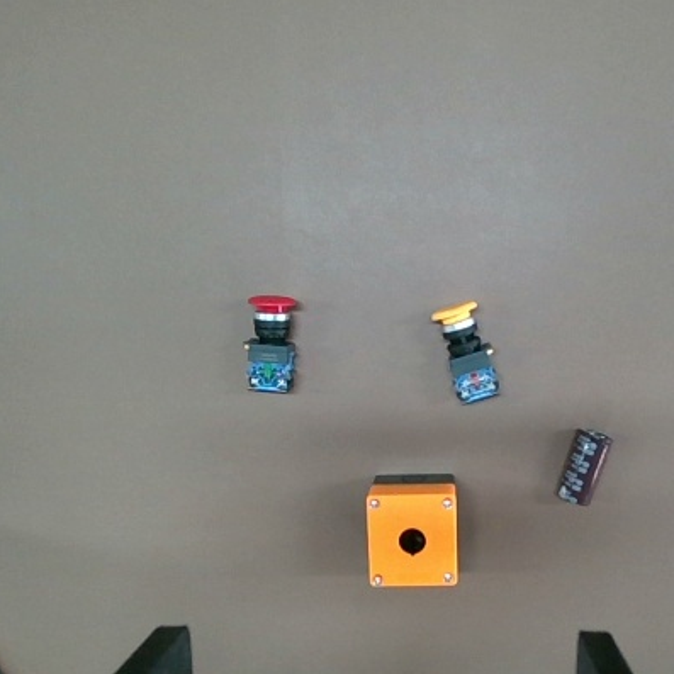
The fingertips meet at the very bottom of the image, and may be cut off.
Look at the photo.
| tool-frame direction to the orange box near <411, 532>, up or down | down |
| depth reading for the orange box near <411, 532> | 54.9 cm |
